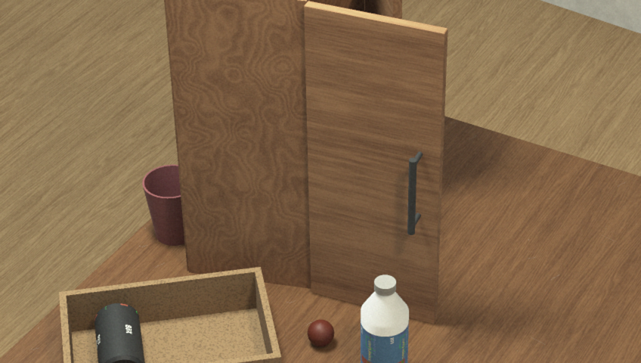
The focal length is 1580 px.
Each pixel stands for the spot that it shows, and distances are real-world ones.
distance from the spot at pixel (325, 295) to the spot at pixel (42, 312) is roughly one hundred fifty-two centimetres
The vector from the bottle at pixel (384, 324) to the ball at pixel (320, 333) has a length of fifteen centimetres.
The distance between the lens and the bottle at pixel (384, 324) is two hundred eighteen centimetres.
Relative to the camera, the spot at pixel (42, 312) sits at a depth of three hundred seventy-seven centimetres.
